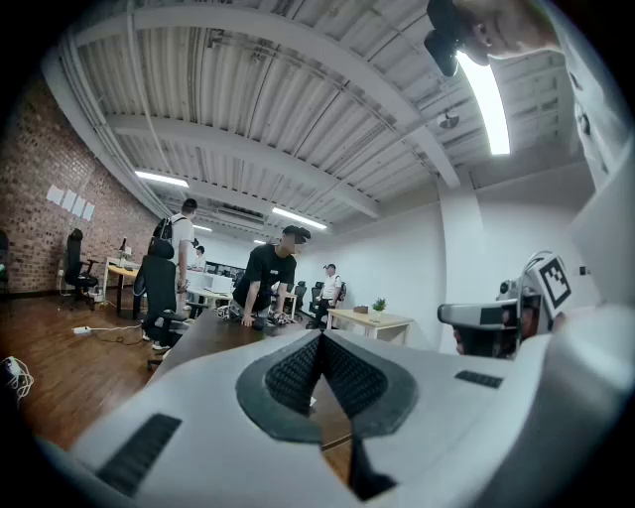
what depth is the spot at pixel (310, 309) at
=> about 3.59 m
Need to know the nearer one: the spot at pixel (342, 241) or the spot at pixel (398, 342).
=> the spot at pixel (398, 342)
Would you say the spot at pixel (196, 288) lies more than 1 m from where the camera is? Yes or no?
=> yes
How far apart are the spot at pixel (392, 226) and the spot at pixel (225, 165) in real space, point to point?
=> about 3.33 m
